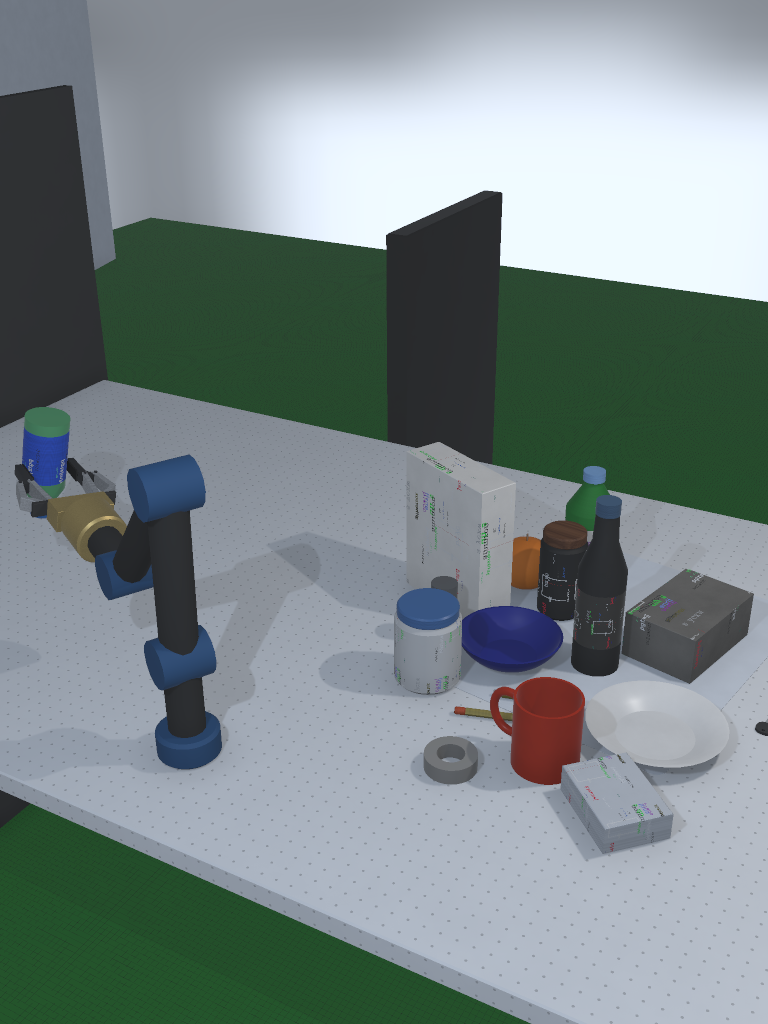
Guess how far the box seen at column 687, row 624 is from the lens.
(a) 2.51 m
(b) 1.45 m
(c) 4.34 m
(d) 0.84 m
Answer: b
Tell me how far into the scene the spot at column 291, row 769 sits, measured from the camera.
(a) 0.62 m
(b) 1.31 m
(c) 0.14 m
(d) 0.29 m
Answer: b
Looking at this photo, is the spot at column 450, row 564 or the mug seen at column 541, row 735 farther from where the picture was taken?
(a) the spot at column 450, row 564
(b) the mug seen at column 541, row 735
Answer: a
